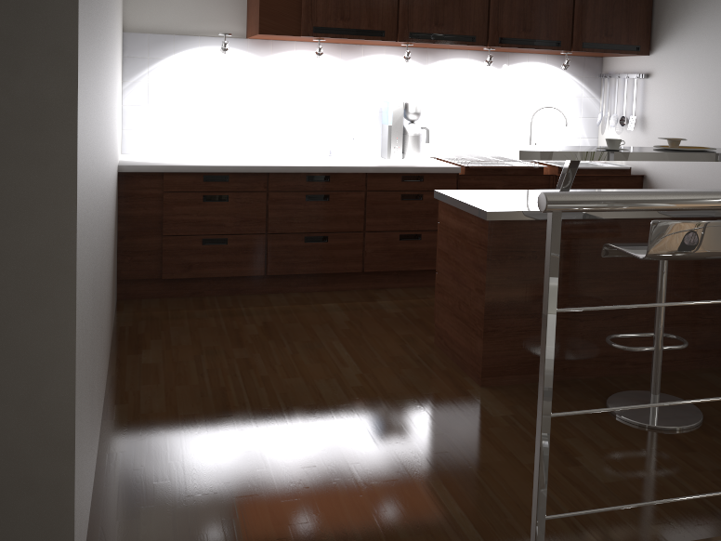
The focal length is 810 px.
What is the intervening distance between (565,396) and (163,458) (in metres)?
1.69

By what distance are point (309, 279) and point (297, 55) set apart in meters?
1.53

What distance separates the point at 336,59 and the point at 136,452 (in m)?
3.28

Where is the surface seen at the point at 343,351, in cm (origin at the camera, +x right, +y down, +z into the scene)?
(-8, 39, 413)

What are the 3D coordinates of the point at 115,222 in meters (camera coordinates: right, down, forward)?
(-1.32, -0.27, 4.50)

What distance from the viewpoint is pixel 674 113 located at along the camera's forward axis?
5221 mm

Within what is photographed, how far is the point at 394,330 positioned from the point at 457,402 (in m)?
1.00

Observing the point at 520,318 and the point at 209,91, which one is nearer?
the point at 520,318

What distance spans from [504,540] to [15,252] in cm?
160

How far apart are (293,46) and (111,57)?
6.64ft

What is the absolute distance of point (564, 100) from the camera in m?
6.01

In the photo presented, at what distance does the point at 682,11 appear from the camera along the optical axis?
5.04 meters

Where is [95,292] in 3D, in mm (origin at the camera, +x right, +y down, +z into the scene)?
(-840, 63, 2675)

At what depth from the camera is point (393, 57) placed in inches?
220

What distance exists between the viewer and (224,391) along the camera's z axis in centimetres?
360

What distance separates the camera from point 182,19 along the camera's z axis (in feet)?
17.1

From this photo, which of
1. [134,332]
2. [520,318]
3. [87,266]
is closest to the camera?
[87,266]

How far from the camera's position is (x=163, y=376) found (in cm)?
376

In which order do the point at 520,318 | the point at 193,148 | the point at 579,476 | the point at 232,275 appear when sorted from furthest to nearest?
the point at 193,148 → the point at 232,275 → the point at 520,318 → the point at 579,476

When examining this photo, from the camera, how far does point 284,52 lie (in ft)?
17.7

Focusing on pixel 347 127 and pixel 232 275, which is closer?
pixel 232 275

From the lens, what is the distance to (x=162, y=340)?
4.23 metres

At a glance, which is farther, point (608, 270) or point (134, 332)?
point (134, 332)
